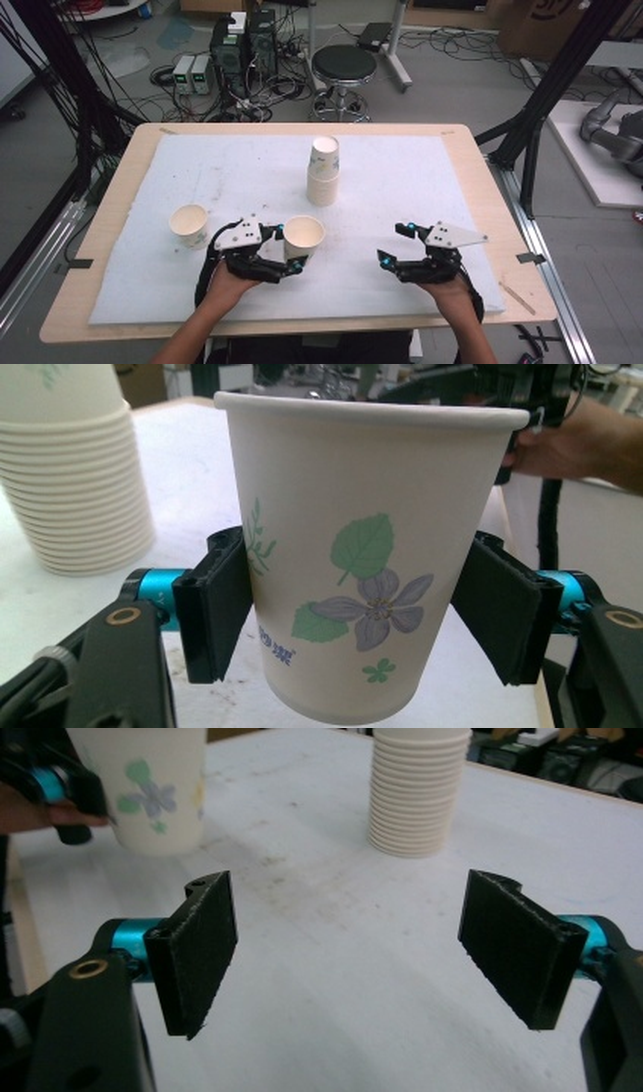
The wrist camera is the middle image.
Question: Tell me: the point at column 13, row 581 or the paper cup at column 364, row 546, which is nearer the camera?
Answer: paper cup at column 364, row 546

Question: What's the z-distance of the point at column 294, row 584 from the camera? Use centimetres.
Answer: 7.6

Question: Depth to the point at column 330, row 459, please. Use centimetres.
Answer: 6.0

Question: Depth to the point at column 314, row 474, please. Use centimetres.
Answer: 6.2

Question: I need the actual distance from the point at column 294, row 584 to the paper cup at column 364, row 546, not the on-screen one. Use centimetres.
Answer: 1.9

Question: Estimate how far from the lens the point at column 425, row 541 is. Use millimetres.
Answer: 69

